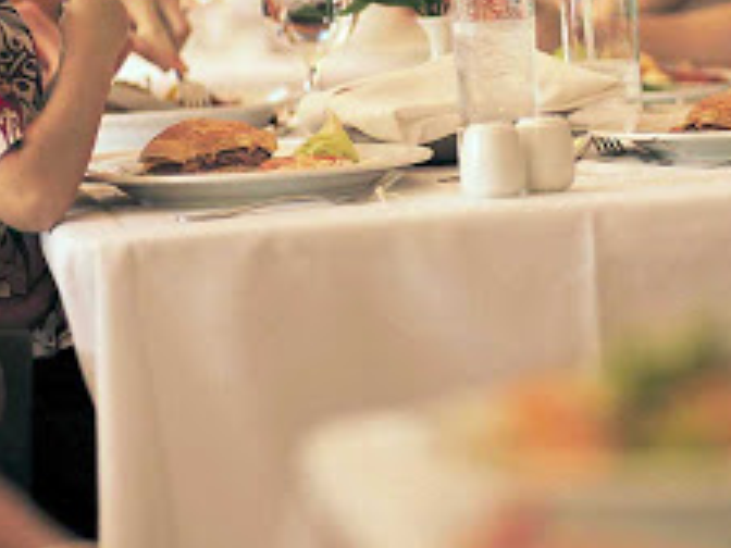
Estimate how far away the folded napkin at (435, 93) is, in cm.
294.4
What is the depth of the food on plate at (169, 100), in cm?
327.3
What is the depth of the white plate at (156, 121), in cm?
315.0
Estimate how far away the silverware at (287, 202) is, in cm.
273.8
